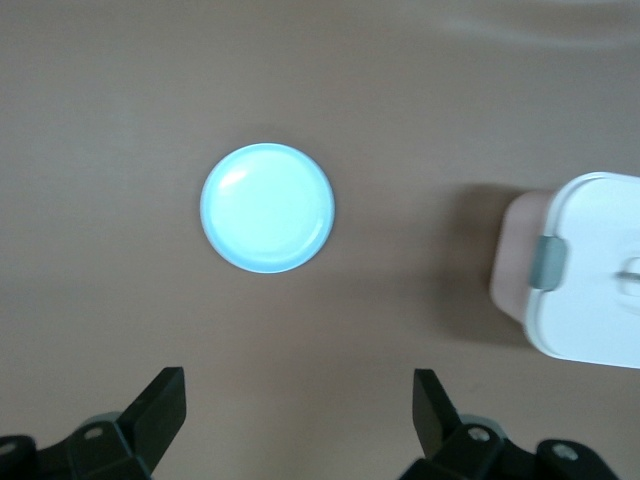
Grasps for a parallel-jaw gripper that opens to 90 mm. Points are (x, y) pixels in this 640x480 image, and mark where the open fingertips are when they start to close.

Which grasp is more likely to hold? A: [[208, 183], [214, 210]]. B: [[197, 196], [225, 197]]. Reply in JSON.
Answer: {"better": "B", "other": "too_narrow"}

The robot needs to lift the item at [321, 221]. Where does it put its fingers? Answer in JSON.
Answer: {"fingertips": [[297, 227], [327, 246]]}

